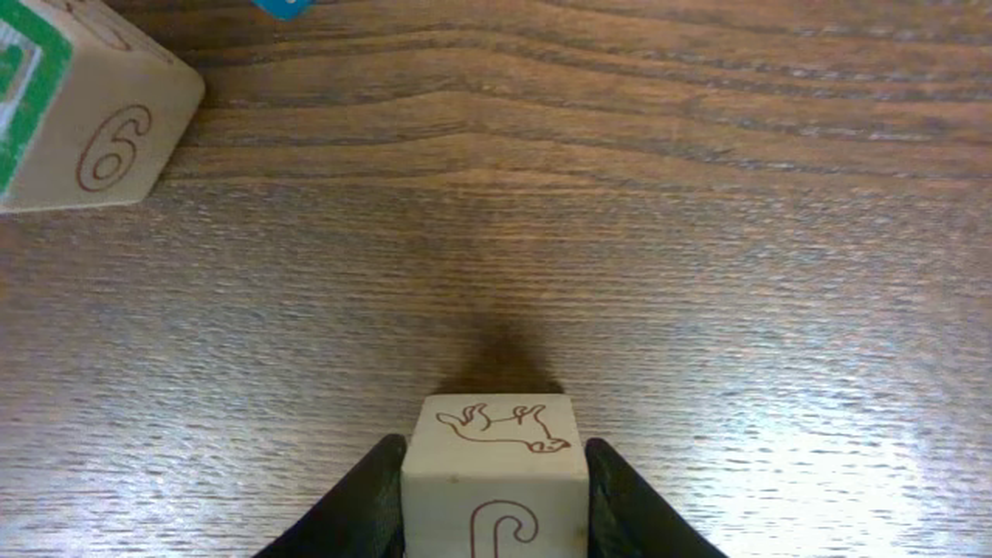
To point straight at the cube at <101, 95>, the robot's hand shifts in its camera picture up.
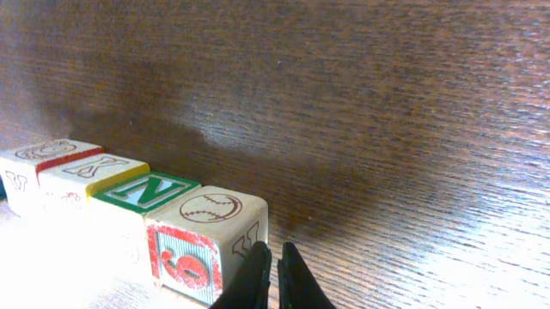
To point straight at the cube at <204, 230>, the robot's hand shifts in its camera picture up.
